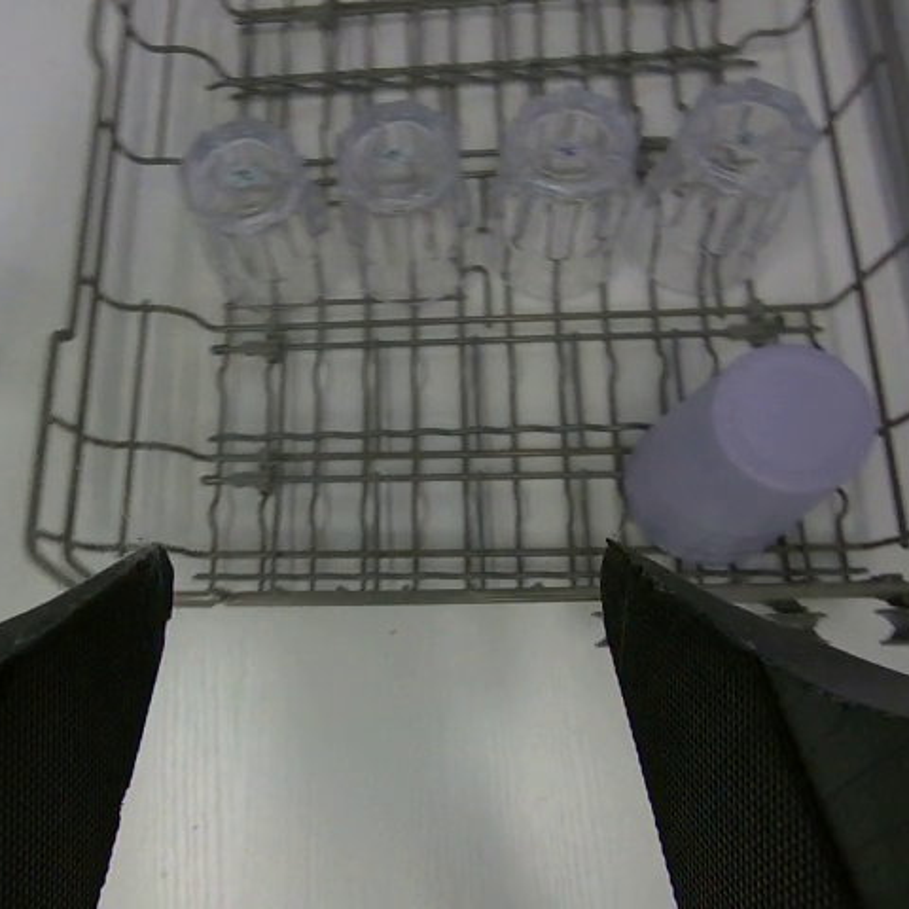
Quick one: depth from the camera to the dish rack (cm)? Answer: 43.8
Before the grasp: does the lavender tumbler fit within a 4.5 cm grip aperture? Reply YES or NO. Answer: NO
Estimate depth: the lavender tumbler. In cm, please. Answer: 28.1
